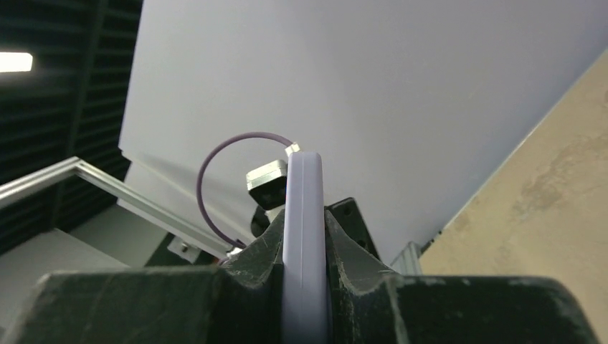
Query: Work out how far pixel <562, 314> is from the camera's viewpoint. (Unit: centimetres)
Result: 3.3 cm
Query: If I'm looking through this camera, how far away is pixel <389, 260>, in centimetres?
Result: 88.7 cm
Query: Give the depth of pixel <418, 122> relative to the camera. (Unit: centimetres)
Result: 71.1 cm
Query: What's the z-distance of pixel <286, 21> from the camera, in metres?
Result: 0.680 m
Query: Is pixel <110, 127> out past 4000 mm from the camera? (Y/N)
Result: N
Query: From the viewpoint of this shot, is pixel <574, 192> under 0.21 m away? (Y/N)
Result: N
